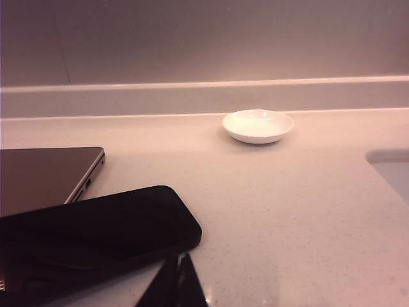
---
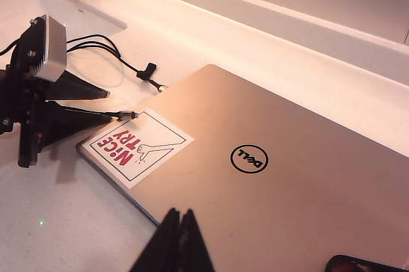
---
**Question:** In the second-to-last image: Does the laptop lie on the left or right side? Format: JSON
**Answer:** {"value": "left"}

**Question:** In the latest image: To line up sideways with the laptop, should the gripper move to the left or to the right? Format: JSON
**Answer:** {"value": "right"}

